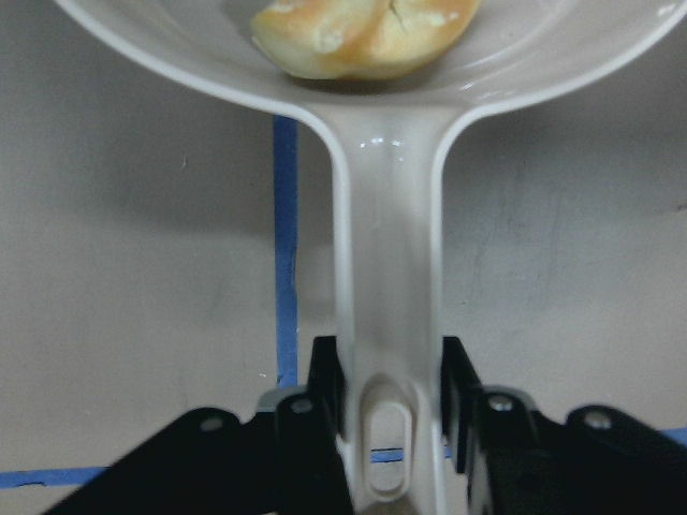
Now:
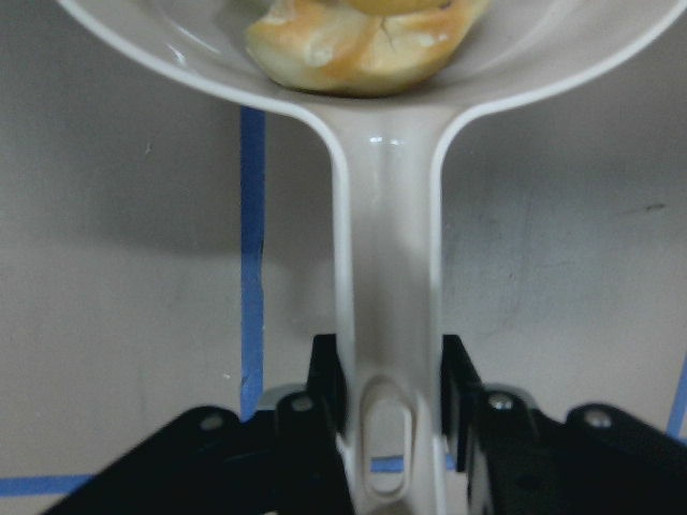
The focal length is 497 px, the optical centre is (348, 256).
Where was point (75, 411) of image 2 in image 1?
[123, 408]
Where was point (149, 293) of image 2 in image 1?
[189, 299]
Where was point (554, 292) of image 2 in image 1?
[582, 292]
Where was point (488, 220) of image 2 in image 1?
[517, 223]
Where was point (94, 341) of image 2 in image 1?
[139, 344]
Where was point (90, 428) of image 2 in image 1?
[137, 424]
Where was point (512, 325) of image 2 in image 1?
[539, 325]
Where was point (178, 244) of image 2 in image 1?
[215, 252]
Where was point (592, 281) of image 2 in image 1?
[620, 281]
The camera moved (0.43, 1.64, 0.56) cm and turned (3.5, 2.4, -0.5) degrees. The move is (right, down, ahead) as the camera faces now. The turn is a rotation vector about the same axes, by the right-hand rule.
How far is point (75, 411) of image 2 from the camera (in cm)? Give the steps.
In image 1: (123, 408)
Lens distortion: small
Corrected for the turn = (123, 408) rotated by (-3.5, -2.4, 0.5) degrees = (91, 443)
Parallax in y = 443 - 411 = 32 px
Pixels from centre = 443 - 256 = 187 px
Depth = (focal length × move down - pixels from centre × move ahead) / parallax = (497 × 1.64 - 187 × 0.56) / 32 = (815.08 - 104.72) / 32 = 710.36 / 32 = 22.2 cm
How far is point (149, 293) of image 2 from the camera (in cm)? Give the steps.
In image 1: (189, 299)
Lens distortion: small
Corrected for the turn = (189, 299) rotated by (-3.5, -2.4, 0.5) degrees = (164, 329)
Parallax in y = 329 - 293 = 36 px
Pixels from centre = 329 - 256 = 73 px
Depth = (focal length × move down - pixels from centre × move ahead) / parallax = (497 × 1.64 - 73 × 0.56) / 36 = (815.08 - 40.88) / 36 = 774.2 / 36 = 21.5 cm
